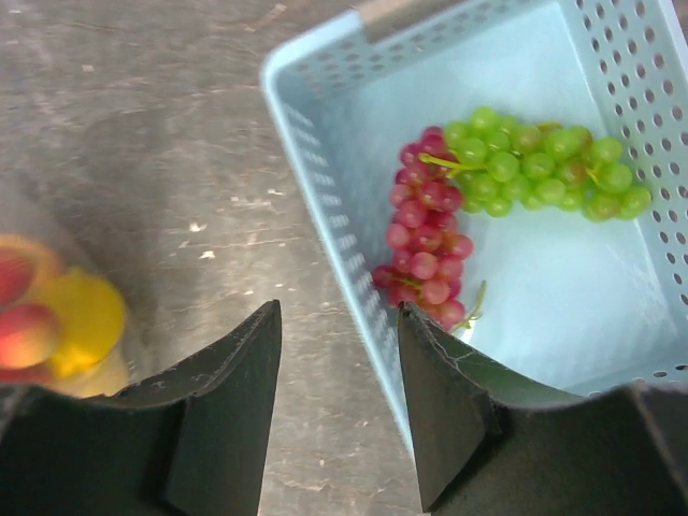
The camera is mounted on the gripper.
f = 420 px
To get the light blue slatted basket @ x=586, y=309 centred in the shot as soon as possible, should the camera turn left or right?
right
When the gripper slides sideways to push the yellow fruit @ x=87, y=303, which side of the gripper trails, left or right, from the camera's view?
right
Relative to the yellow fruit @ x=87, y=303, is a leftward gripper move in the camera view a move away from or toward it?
toward
